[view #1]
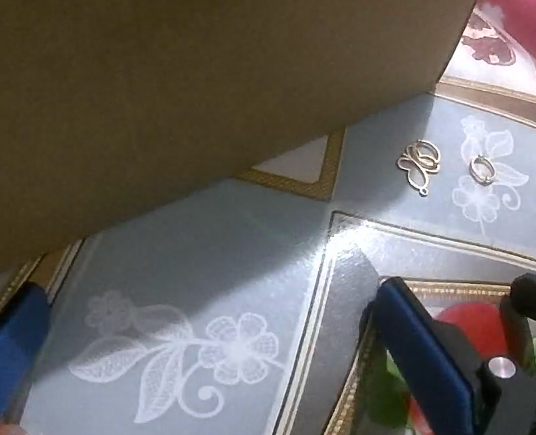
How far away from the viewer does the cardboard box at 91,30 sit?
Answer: roughly 6.3 centimeters
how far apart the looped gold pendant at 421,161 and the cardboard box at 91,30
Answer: roughly 12.8 centimeters
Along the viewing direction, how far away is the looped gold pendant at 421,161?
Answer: roughly 15.2 centimeters
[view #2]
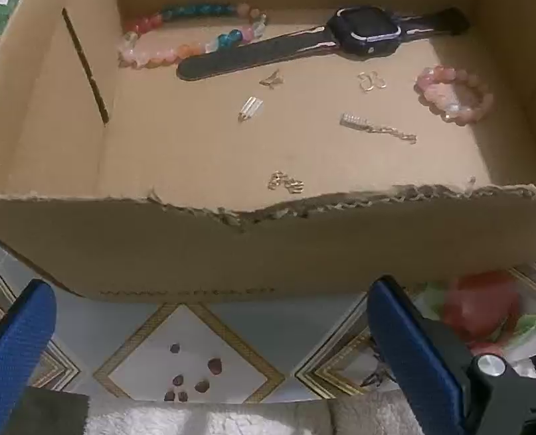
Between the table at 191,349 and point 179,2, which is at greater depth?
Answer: point 179,2
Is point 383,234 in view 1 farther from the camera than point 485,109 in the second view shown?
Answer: no
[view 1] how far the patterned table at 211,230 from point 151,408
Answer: roughly 5.8 centimeters
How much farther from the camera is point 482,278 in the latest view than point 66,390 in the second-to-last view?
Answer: 10.4 centimeters
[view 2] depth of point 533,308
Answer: roughly 19.8 centimeters
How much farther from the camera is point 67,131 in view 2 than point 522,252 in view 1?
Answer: 3.1 centimeters
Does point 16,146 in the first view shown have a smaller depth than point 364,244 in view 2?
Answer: yes
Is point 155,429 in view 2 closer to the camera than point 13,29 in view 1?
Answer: no
